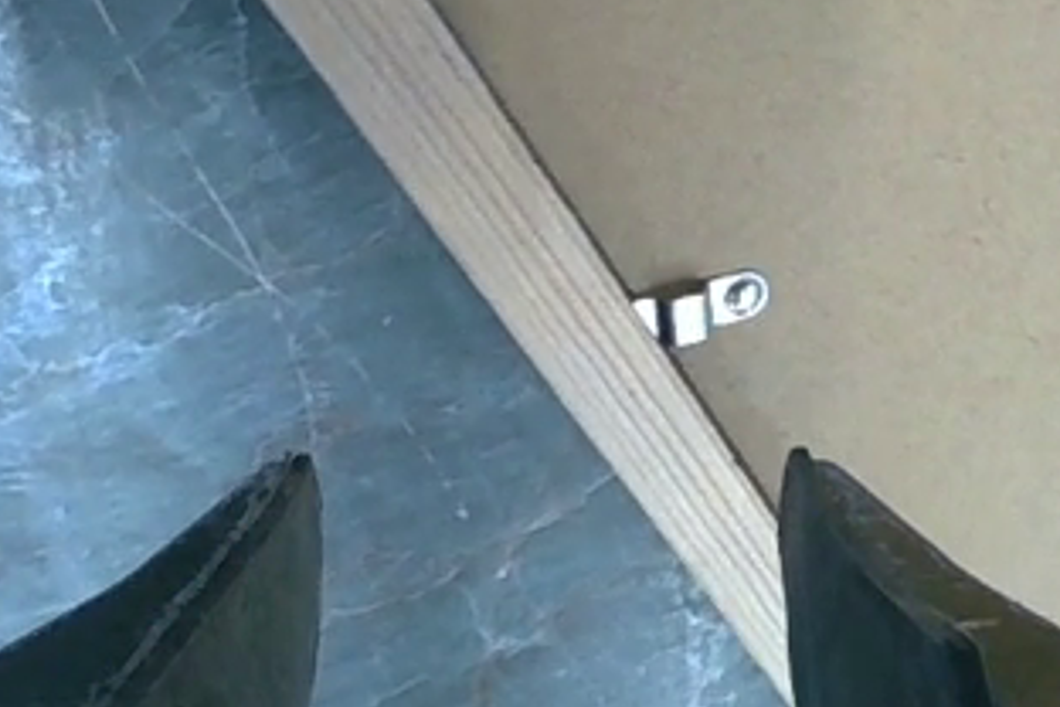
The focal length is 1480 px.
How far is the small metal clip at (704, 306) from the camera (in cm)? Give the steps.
Physical size ~ 1.9 cm
Edge pixels: (648, 326), (770, 285)
Size in the image = sqrt((770 - 648)**2 + (326 - 285)**2) = 129 px
Distance from the camera = focal length * physical size / size in the image = 1480 * 1.9 / 129 = 21.8 cm
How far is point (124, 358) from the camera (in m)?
0.20
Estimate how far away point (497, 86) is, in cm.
19.0
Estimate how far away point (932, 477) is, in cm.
24.1
